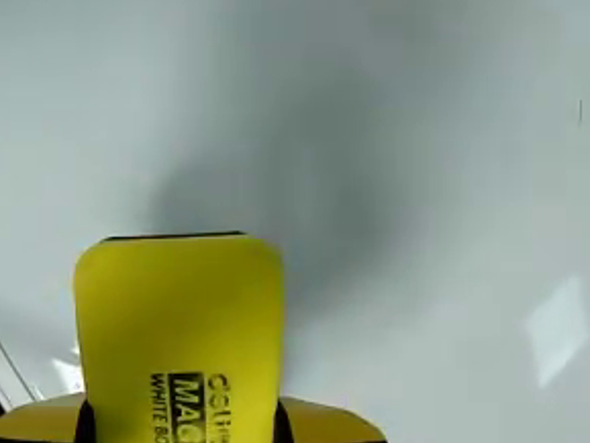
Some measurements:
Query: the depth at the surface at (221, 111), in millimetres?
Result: about 171 mm
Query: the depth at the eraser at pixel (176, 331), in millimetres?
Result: about 90 mm
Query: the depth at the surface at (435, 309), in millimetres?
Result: about 192 mm
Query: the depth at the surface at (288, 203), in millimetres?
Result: about 176 mm
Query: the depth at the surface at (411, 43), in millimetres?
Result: about 190 mm
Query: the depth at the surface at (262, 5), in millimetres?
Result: about 175 mm
